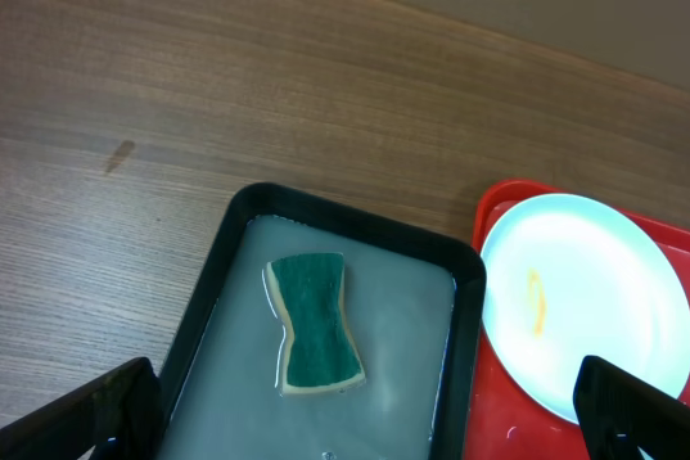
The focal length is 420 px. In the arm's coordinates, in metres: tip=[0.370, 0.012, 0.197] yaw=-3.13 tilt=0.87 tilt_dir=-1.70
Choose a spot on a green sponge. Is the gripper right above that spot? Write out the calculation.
Green sponge: pixel (320, 365)
Where the gripper would land: (313, 399)
Error right in the image ≈ 0.001 m
Error up in the image ≈ 0.019 m
Image right, in the arm's axes = (cos(yaw), sin(yaw)) = (cos(-3.13), sin(-3.13)) = (-1.000, -0.012)
Image up, in the arm's axes = (-sin(yaw), cos(yaw)) = (0.012, -1.000)
Move = error right · image right + error up · image up = 0.001 · (-1.000, -0.012) + 0.019 · (0.012, -1.000) = (-0.001, -0.019) m
Goal = tip + move = (0.370, 0.012) + (-0.001, -0.019) = (0.369, -0.007) m
Distance to move = √((-0.001)² + (-0.019)²) = 0.019 m
Lined up (within 0.02 m)? 0.019 < 0.02, so yes
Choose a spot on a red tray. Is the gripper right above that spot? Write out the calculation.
Red tray: pixel (517, 432)
Where the gripper would land: (313, 399)
Error right in the image ≈ 0.148 m
Error up in the image ≈ -0.022 m
Image right, in the arm's axes = (cos(yaw), sin(yaw)) = (cos(-3.13), sin(-3.13)) = (-1.000, -0.012)
Image up, in the arm's axes = (-sin(yaw), cos(yaw)) = (0.012, -1.000)
Move = error right · image right + error up · image up = 0.148 · (-1.000, -0.012) + (-0.022) · (0.012, -1.000) = (-0.148, 0.020) m
Goal = tip + move = (0.370, 0.012) + (-0.148, 0.020) = (0.222, 0.032) m
Distance to move = √((-0.148)² + 0.020²) = 0.149 m
Lined up (within 0.02 m)? 0.149 ≥ 0.02, so no
